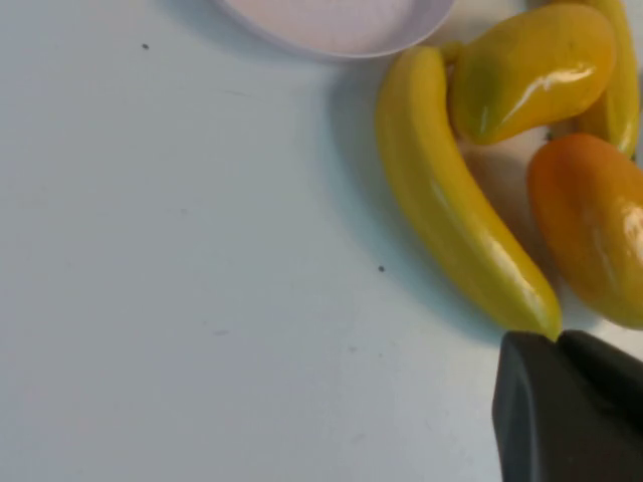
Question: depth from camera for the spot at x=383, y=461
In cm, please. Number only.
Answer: 30.7

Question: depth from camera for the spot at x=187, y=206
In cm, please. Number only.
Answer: 29.9

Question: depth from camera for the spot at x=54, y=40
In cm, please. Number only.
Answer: 29.4

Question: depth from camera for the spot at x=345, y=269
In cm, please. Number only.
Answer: 32.3

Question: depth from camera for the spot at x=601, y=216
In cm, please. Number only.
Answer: 31.3

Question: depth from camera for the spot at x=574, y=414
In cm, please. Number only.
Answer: 7.7

